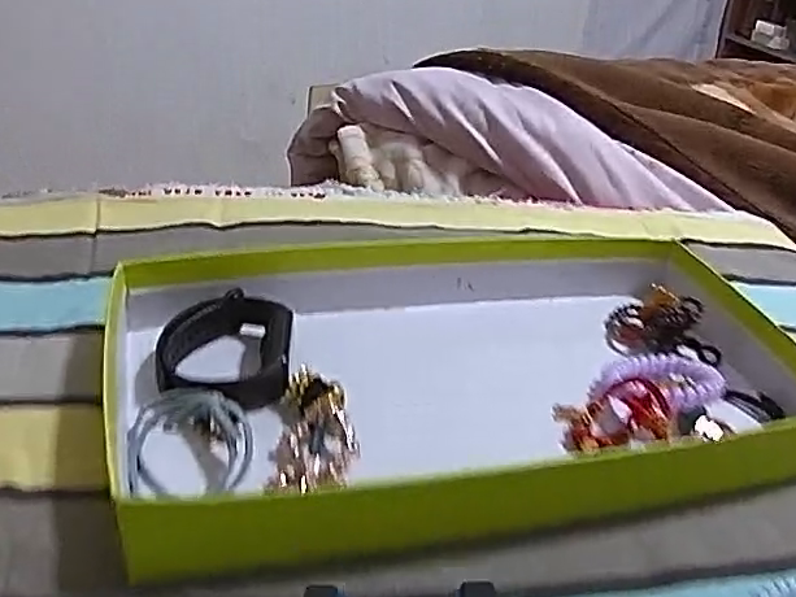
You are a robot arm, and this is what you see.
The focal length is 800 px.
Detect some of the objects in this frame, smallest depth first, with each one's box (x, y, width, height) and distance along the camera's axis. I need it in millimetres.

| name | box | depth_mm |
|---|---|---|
| gold hair clip | [269, 367, 89, 125] | 272 |
| light blue hair tie | [127, 389, 126, 108] | 278 |
| red beaded bracelet | [553, 376, 122, 77] | 297 |
| purple hair tie | [588, 353, 139, 57] | 327 |
| black smart wristband | [155, 288, 138, 122] | 328 |

